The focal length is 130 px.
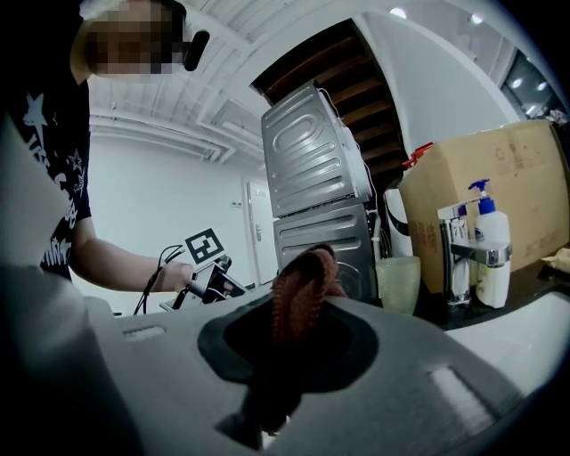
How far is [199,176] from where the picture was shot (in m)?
1.84

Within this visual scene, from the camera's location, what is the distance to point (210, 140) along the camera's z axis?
1594 mm

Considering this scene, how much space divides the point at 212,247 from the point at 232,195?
7.561 feet

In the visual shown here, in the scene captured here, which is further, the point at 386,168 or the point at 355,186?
the point at 386,168

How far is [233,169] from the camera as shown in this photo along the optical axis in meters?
2.37

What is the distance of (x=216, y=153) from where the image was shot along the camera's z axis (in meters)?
1.89

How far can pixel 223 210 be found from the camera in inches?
82.52

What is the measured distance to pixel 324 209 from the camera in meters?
0.60

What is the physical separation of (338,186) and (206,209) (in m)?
1.96

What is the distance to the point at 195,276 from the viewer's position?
178 mm

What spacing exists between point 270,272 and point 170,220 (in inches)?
74.45

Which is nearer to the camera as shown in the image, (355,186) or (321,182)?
(355,186)

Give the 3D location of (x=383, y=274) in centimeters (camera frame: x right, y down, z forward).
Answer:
(16.9, 8.7, 20.2)

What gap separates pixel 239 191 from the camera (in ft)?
7.86

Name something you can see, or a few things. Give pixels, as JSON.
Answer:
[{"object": "cloth", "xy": [301, 283]}]

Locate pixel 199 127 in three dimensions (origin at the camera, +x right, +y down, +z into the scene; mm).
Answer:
(-1232, -1367, 1439)

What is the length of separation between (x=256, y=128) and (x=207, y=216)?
5.156 ft
